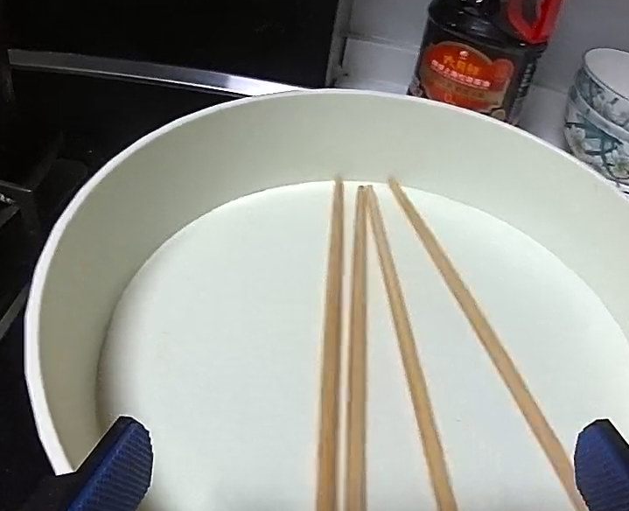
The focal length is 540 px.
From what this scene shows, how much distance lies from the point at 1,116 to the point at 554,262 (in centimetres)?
32.5

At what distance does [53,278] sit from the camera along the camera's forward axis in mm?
176

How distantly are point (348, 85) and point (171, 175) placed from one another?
289 mm

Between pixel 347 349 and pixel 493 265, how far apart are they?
10.6cm

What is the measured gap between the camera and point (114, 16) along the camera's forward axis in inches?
17.31

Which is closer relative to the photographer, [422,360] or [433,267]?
[422,360]

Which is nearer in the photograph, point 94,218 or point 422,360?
point 94,218

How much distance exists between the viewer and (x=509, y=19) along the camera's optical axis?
1.161 ft

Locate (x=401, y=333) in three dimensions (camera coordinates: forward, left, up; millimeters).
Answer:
(241, -39, -36)

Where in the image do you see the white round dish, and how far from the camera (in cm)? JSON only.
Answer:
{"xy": [84, 248], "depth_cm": 20.3}

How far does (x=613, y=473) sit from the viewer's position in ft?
0.280

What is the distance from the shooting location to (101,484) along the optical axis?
0.086m

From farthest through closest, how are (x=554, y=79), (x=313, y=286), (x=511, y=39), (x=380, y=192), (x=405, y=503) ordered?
1. (x=554, y=79)
2. (x=511, y=39)
3. (x=380, y=192)
4. (x=313, y=286)
5. (x=405, y=503)

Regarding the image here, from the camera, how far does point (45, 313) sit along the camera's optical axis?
16.5 cm

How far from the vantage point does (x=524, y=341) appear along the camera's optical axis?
0.813ft

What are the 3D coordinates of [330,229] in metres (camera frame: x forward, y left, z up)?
(0.290, -0.008, 0.014)

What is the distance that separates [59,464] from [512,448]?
17.4 cm

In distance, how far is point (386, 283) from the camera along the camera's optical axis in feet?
0.864
